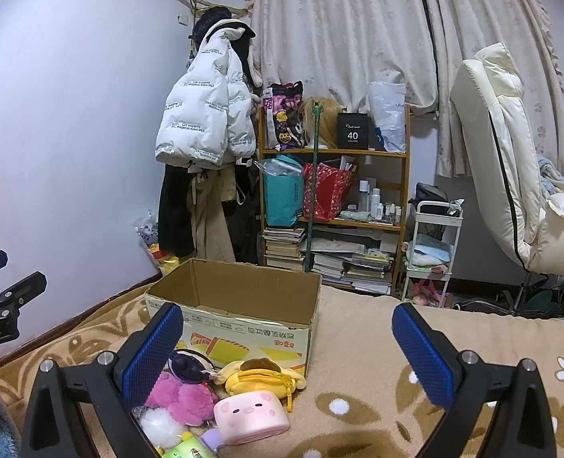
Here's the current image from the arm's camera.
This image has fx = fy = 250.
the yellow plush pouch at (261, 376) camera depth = 246 millimetres.
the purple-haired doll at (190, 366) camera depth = 242 millimetres.
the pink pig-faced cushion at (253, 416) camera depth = 205 millimetres.
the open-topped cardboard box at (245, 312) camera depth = 448 millimetres.
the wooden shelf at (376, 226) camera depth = 1050 millimetres.
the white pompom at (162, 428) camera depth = 190 millimetres.
